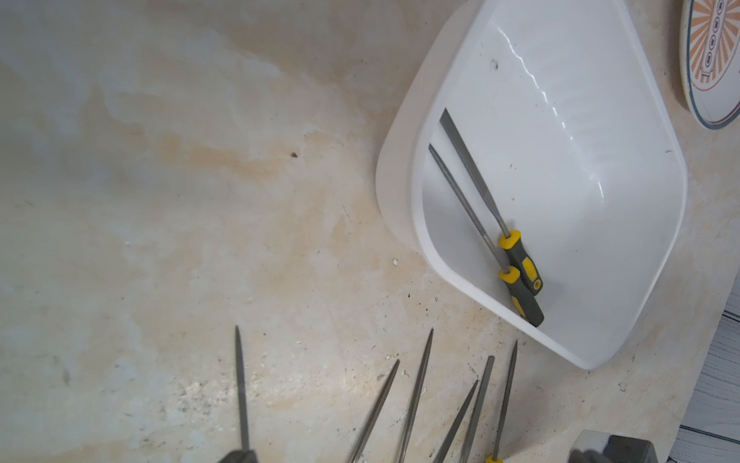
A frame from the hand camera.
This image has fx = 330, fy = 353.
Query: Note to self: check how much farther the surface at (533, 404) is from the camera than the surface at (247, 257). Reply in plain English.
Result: Roughly 133mm farther from the camera.
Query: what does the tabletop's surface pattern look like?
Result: it has a mottled, marble-like pattern in cream and tan.
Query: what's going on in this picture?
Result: a white plastic bin with two file-like tools in it sits on a marbled surface, with several more thin metal tools lying along the bottom edge and part of a patterned dish in the top right corner.
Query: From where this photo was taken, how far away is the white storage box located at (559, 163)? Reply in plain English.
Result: Depth: 254mm.
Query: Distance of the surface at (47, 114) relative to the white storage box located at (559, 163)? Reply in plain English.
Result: I get 292mm.
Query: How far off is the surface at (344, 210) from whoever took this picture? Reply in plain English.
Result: I'd estimate 194mm.
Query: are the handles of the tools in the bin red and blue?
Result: no, they're dark grey and yellow.
